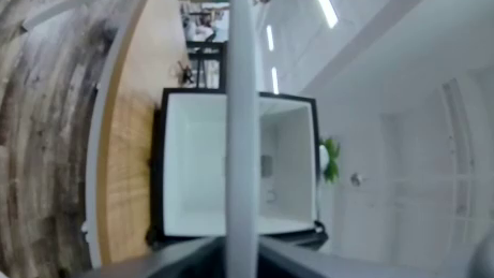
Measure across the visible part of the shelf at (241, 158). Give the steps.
Real size ≈ 1.5 cm
Opposite edges: (226, 158), (259, 158)
Size in the image = 259 - 226 = 33 px
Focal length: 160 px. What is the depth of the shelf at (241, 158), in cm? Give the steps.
Depth = focal length * real size / size in the image = 160 * 1.5 / 33 = 7.3 cm
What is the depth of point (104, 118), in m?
0.23
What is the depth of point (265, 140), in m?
0.64
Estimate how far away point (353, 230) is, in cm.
249.5
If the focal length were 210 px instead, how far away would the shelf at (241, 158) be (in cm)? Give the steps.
Depth = focal length * real size / size in the image = 210 * 1.5 / 33 = 9.5 cm
